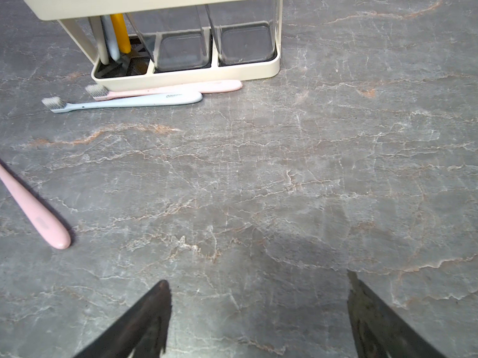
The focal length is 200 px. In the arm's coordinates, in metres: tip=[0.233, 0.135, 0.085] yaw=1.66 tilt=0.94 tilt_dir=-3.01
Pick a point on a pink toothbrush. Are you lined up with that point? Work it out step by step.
Pink toothbrush: at (24, 195)
Going straight down, the gripper lands at: (264, 293)
Gap right in the image ≈ -0.236 m
Gap up in the image ≈ 0.077 m
Image right, in the arm's axes = (cos(yaw), sin(yaw)) = (cos(1.66), sin(1.66)) = (-0.089, 0.996)
Image up, in the arm's axes = (-sin(yaw), cos(yaw)) = (-0.996, -0.089)
Move = gap right × image right + gap up × image up = -0.236 × (-0.089, 0.996) + 0.077 × (-0.996, -0.089) = (-0.056, -0.242) m
New position = tip + move = (0.233, 0.135) + (-0.056, -0.242) = (0.177, -0.107) m
Distance to move = √((-0.056)² + (-0.242)²) = 0.248 m
Lined up (within 0.02 m)? 0.248 ≥ 0.02, so no
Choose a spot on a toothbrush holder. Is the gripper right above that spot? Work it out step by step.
Toothbrush holder: at (185, 73)
Going straight down, the gripper lands at: (264, 293)
Gap right in the image ≈ -0.092 m
Gap up in the image ≈ 0.216 m
Image right, in the arm's axes = (cos(yaw), sin(yaw)) = (cos(1.66), sin(1.66)) = (-0.089, 0.996)
Image up, in the arm's axes = (-sin(yaw), cos(yaw)) = (-0.996, -0.089)
Move = gap right × image right + gap up × image up = -0.092 × (-0.089, 0.996) + 0.216 × (-0.996, -0.089) = (-0.207, -0.111) m
New position = tip + move = (0.233, 0.135) + (-0.207, -0.111) = (0.026, 0.024) m
Distance to move = √((-0.207)² + (-0.111)²) = 0.235 m
Lined up (within 0.02 m)? 0.235 ≥ 0.02, so no
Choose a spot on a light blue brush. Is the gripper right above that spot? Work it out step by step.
Light blue brush: at (129, 102)
Going straight down, the gripper lands at: (264, 293)
Gap right in the image ≈ -0.160 m
Gap up in the image ≈ 0.186 m
Image right, in the arm's axes = (cos(yaw), sin(yaw)) = (cos(1.66), sin(1.66)) = (-0.089, 0.996)
Image up, in the arm's axes = (-sin(yaw), cos(yaw)) = (-0.996, -0.089)
Move = gap right × image right + gap up × image up = -0.160 × (-0.089, 0.996) + 0.186 × (-0.996, -0.089) = (-0.171, -0.176) m
New position = tip + move = (0.233, 0.135) + (-0.171, -0.176) = (0.062, -0.041) m
Distance to move = √((-0.171)² + (-0.176)²) = 0.245 m
Lined up (within 0.02 m)? 0.245 ≥ 0.02, so no
